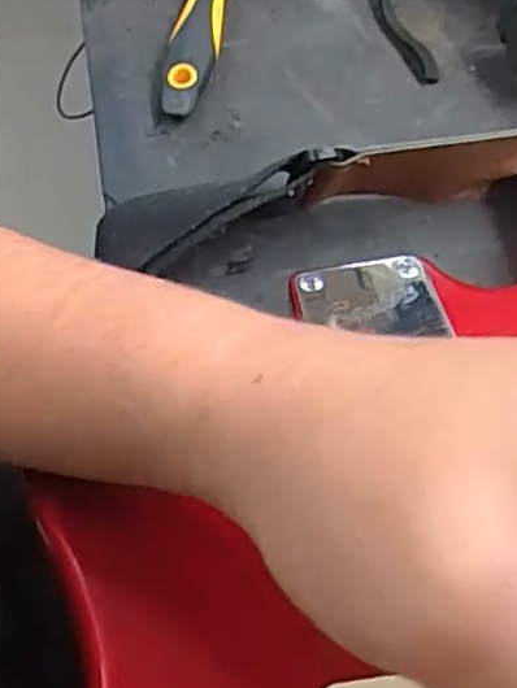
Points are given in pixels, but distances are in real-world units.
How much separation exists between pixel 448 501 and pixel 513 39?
0.37 meters

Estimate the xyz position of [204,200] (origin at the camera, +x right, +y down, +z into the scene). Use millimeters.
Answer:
(-25, -65, 369)

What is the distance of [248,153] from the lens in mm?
421

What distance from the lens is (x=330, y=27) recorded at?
47.9 centimetres

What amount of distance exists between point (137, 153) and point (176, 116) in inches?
1.15

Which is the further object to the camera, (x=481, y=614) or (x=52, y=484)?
(x=52, y=484)

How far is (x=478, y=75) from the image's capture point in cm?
46.1

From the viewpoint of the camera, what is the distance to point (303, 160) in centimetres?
34.7

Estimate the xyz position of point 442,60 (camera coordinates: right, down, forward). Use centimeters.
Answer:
(10.3, -16.1, 46.6)

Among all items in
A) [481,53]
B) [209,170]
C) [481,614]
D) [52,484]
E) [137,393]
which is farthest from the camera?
[481,53]

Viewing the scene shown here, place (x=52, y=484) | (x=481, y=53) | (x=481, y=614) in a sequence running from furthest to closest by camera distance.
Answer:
(x=481, y=53) → (x=52, y=484) → (x=481, y=614)

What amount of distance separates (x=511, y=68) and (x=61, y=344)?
1.121 feet

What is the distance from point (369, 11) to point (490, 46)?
7.3cm

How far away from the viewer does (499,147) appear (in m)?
0.37

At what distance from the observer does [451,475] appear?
0.14m

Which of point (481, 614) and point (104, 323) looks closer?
point (481, 614)

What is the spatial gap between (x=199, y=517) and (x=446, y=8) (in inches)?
15.14

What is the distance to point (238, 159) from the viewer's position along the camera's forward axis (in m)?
0.42

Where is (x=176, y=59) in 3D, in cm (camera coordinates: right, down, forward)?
(-4.5, -15.5, 43.1)

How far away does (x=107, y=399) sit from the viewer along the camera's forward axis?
0.20 metres

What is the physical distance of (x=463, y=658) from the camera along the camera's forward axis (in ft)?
0.44

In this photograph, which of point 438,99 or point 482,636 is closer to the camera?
point 482,636
